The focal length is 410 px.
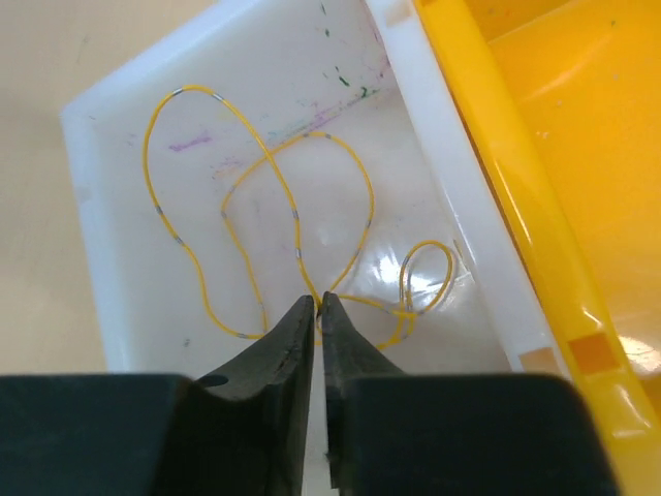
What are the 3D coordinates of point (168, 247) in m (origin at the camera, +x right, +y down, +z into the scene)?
(-0.061, -0.001, 0.152)

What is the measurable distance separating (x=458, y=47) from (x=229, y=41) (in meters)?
0.070

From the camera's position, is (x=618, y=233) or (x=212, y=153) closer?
(x=618, y=233)

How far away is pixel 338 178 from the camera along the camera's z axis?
183 millimetres

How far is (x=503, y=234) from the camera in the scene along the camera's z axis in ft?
0.284

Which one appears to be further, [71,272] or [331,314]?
[71,272]

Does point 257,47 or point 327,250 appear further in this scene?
point 327,250

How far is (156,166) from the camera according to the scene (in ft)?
0.526

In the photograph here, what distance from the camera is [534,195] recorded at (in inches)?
3.29

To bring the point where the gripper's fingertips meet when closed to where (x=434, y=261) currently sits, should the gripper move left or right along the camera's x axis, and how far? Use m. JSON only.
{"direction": "right", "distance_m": 0.046}

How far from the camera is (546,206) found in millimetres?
83

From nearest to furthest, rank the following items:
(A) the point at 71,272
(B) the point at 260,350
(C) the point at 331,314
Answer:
(B) the point at 260,350 → (C) the point at 331,314 → (A) the point at 71,272

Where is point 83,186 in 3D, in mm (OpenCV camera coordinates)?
(-83, -21, 135)

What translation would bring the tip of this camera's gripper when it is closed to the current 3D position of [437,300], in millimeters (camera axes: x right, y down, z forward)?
(47, 0, 13)

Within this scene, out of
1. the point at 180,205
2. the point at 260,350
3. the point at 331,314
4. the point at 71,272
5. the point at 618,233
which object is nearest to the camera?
the point at 260,350

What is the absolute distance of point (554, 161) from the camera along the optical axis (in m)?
0.150

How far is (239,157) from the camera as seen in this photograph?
7.57 inches

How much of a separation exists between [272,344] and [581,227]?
0.119 m

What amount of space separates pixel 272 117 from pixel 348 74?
0.118 feet

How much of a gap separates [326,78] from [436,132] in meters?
0.078

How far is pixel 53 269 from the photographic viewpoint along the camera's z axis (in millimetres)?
247

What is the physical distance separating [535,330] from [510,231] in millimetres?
21

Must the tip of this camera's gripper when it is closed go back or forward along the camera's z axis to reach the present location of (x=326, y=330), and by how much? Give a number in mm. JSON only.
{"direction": "back", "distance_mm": 43}

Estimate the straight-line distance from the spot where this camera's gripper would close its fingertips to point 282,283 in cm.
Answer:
4.3

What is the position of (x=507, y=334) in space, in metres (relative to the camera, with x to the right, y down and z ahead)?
(0.037, 0.018, 0.085)

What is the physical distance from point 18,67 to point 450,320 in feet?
1.066

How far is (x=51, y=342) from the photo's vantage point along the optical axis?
0.242 meters
